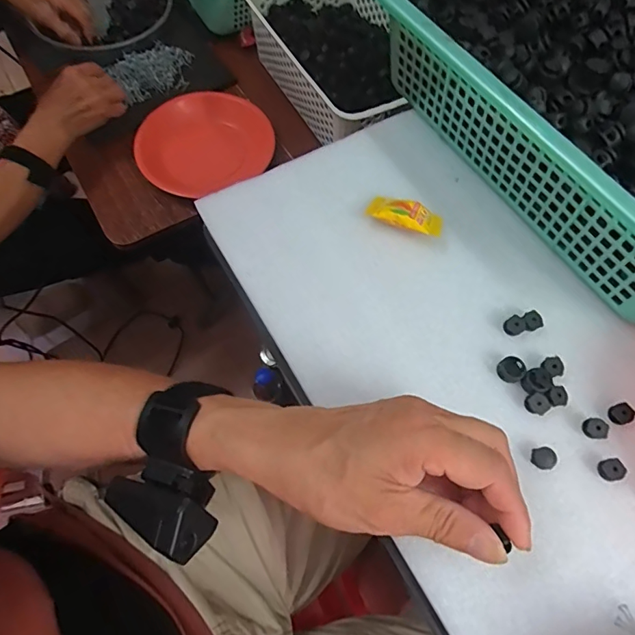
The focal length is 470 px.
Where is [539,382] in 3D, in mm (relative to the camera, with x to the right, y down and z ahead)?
(149, 43, 319)

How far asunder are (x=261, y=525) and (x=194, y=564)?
0.067m

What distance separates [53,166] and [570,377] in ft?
2.193

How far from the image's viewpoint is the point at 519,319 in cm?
34.1

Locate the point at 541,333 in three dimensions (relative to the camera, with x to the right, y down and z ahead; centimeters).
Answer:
(16.1, 1.1, 34.0)

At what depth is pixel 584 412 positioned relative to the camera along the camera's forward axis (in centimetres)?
32.1

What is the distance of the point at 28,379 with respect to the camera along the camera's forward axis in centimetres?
30.2

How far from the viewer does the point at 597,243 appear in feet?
1.047

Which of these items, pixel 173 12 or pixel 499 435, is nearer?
pixel 499 435

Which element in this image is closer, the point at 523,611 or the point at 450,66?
the point at 523,611

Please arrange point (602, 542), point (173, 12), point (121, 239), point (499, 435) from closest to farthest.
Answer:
point (499, 435) < point (602, 542) < point (121, 239) < point (173, 12)

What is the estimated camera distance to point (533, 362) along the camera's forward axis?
33.4 centimetres

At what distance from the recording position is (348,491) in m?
0.237

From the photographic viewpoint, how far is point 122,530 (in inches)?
16.28

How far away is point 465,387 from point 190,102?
59.9 cm

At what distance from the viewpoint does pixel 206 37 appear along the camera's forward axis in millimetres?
794

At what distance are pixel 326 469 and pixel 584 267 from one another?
9.75 inches

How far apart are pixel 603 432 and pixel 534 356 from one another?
0.062 meters

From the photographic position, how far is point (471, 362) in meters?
0.336

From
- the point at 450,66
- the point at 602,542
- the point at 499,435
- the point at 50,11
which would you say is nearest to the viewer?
the point at 499,435

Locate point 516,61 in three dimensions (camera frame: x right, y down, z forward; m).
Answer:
(0.154, -0.198, 0.355)

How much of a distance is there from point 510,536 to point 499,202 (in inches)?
10.39

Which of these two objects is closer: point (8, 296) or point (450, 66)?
point (450, 66)
